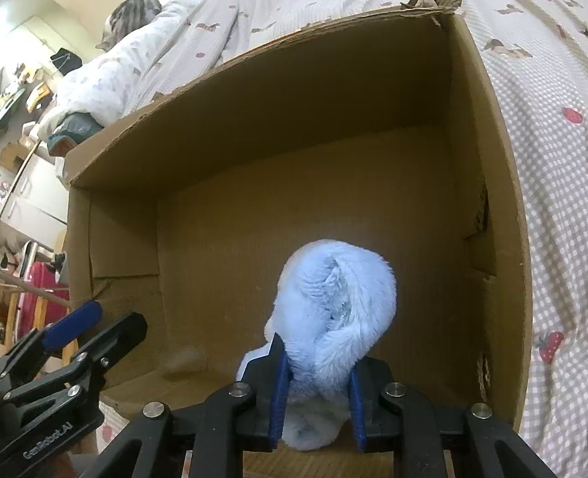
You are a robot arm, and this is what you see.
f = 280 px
In this image, the depth of the spot at [323, 60] is roughly 10 cm.
Checking the spot at [221, 301] against the spot at [430, 322], the farther from the camera turns out to be the spot at [221, 301].
In camera coordinates, the spot at [196, 331] has a depth of 23 cm.
Seen from the camera, of the spot at [259, 237] and the spot at [368, 77] the further one is the spot at [259, 237].
Looking through the camera, the spot at [480, 393] is about 11 cm away.
